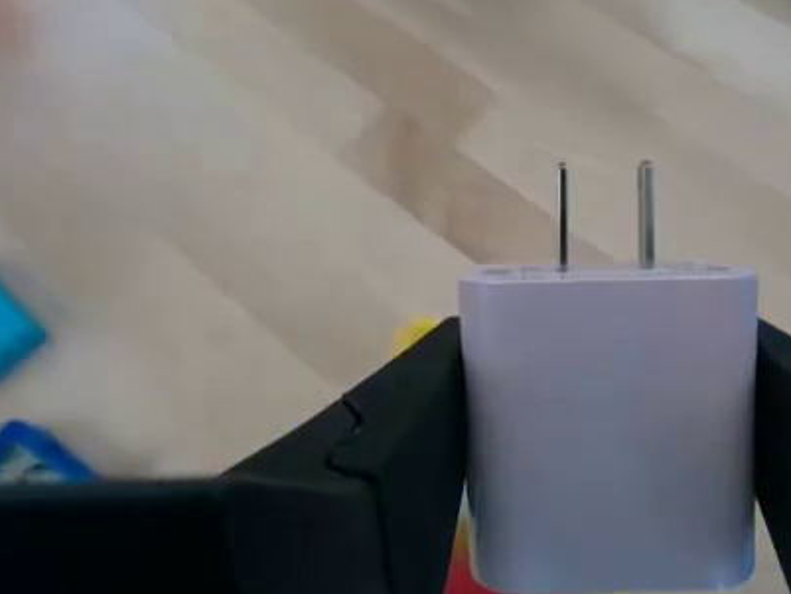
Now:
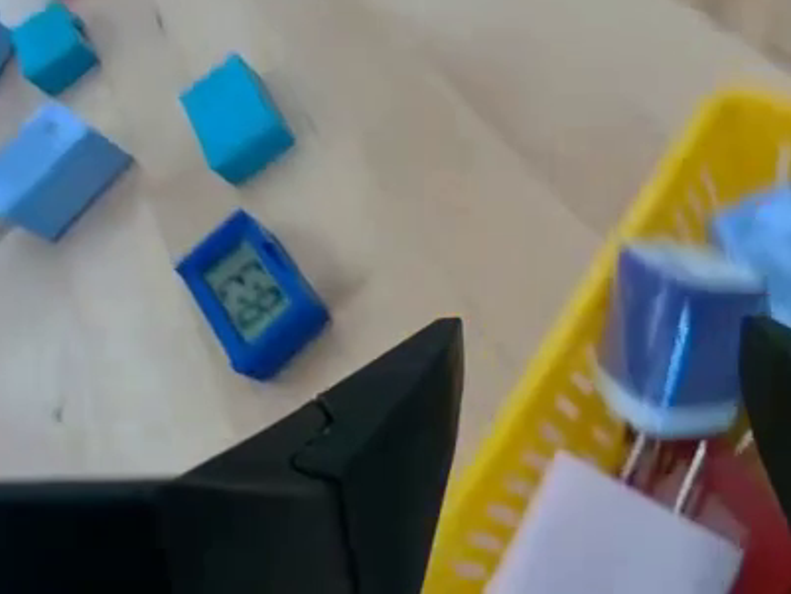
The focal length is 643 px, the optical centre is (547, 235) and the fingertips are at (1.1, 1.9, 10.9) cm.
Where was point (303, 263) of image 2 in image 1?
[90, 457]
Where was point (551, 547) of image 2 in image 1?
out of view
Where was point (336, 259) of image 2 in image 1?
[118, 447]
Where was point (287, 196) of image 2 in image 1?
[46, 389]
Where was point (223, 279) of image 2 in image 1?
[6, 482]
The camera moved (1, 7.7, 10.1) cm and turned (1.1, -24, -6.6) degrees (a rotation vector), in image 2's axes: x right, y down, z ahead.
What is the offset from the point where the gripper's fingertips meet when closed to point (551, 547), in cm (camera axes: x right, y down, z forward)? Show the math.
Match in image 1: out of view, so can't triangulate
Estimated depth: about 12.8 cm
Right of the camera = (x - centre x) * depth / focal length = (551 - 547) * 12.8 / 643 = 0.1 cm
Down from the camera = (y - centre y) * depth / focal length = (547 - 235) * 12.8 / 643 = 6.2 cm
Offset = (right, down, depth) - fingertips = (0.1, 6.2, 12.8) - (1.1, 1.9, 10.9) = (-1.0, 4.3, 1.9) cm
Would closing now pinch that exact spot? no
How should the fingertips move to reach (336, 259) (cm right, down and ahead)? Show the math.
Match in image 1: (118, 447)
Lens distortion: small
Without the rotation = (118, 447) rotated by (-1.1, 24, 6.6) degrees = (418, 396)
Shift in y = 396 - 259 = 137 px
Pixels from centre = 396 - 235 = 161 px
Depth = (focal length * move down - pixels from centre * move ahead) / shift = (643 * 7.7 - 161 * 10.1) / 137 = (4951.1 - 1626.1) / 137 = 3325 / 137 = 24.3 cm
Right of the camera = (x - centre x) * depth / focal length = (336 - 547) * 24.3 / 643 = -8.0 cm
Down from the camera = (y - centre y) * depth / focal length = (259 - 235) * 24.3 / 643 = 0.9 cm
Offset = (right, down, depth) - fingertips = (-8.0, 0.9, 24.3) - (1.1, 1.9, 10.9) = (-9.1, -1.0, 13.4) cm
Would closing now pinch that exact spot? no
